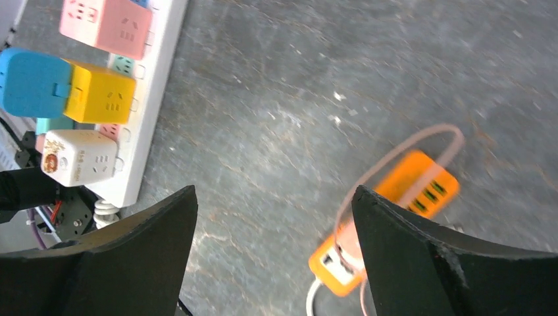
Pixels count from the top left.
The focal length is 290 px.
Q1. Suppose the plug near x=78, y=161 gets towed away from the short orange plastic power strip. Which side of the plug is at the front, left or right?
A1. Left

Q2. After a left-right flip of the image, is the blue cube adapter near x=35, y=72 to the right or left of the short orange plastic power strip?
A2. Right

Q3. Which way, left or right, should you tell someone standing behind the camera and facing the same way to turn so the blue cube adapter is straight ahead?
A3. Left

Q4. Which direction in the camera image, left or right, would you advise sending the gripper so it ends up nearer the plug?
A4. Left

